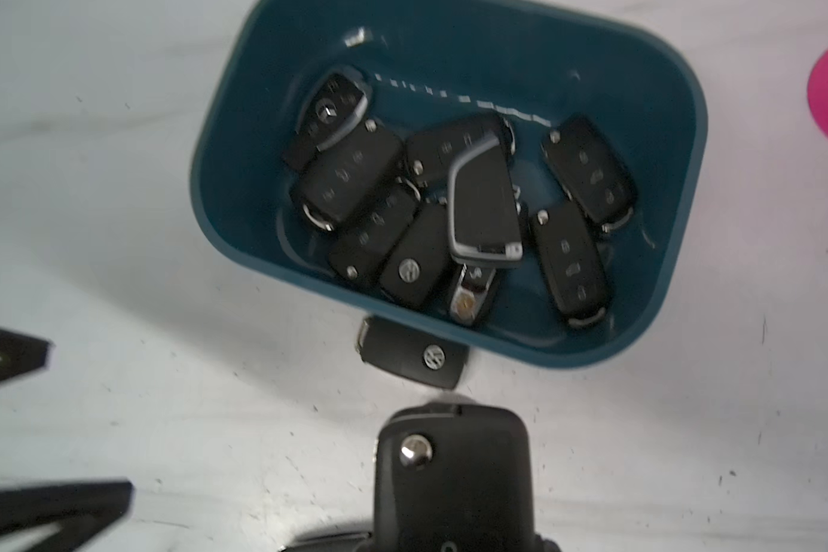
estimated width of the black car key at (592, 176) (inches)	1.4
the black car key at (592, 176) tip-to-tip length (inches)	2.7
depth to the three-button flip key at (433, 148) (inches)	9.8
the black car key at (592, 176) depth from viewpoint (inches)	9.5
